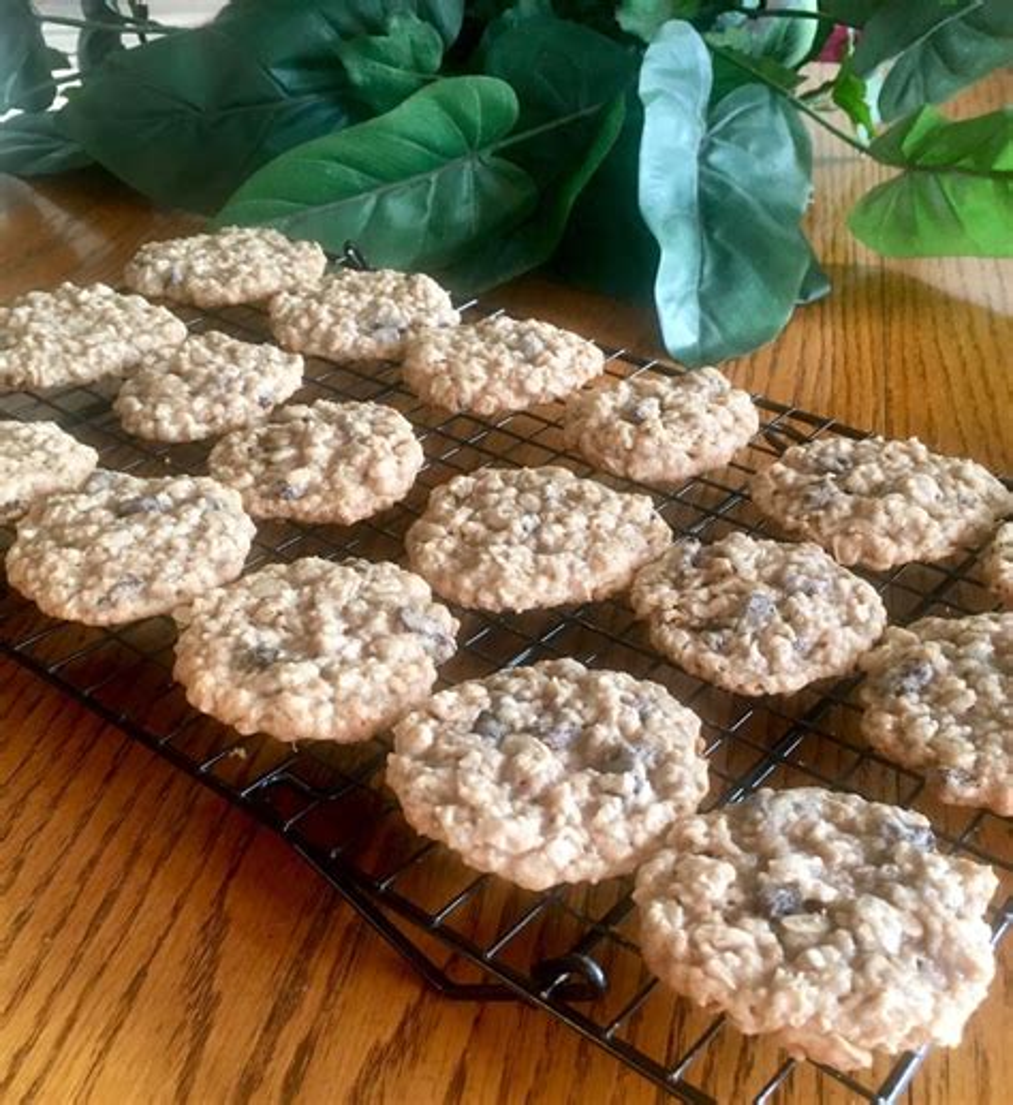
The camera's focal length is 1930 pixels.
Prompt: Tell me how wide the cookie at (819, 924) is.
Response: approximately 8.0 cm

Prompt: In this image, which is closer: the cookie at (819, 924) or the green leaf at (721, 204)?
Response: the cookie

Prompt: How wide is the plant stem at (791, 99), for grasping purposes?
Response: approximately 0.3 cm

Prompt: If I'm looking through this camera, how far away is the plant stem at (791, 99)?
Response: approximately 70.1 cm

